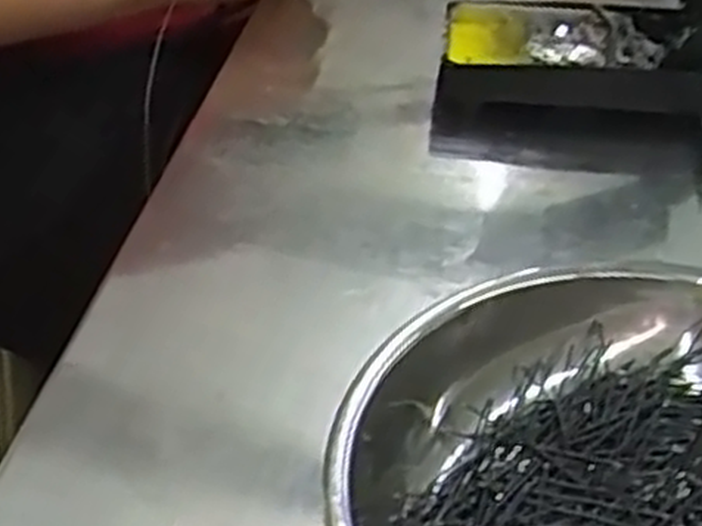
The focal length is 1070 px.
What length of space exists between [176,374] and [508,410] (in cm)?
41.7

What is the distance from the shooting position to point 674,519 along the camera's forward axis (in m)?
0.304

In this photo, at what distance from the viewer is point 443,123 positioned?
1.657 ft

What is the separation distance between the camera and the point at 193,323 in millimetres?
706

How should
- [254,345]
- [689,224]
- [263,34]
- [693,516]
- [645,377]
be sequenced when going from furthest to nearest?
[254,345], [263,34], [689,224], [645,377], [693,516]

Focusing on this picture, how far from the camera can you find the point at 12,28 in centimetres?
62.9

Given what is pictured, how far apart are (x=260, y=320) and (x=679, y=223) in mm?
297

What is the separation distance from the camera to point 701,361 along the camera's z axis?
350mm

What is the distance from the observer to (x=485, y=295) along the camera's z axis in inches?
13.62

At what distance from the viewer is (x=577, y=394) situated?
0.345 m

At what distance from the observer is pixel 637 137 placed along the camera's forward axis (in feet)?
1.663

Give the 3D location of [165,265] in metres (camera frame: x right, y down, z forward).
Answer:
(-0.119, 0.002, 0.684)

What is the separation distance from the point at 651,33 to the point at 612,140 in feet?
0.222

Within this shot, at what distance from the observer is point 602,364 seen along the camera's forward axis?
1.141 ft

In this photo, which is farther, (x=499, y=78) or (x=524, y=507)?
(x=499, y=78)

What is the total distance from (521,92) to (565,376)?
0.190 m

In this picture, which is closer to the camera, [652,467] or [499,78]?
[652,467]

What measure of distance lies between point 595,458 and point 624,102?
0.228m

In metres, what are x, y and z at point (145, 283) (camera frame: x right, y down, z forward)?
(-0.134, 0.013, 0.695)

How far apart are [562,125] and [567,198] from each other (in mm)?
82

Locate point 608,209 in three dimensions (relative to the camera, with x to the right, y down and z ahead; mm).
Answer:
(139, -29, 576)

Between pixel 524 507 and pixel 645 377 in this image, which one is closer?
pixel 524 507

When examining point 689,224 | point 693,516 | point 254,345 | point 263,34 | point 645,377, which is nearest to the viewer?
point 693,516
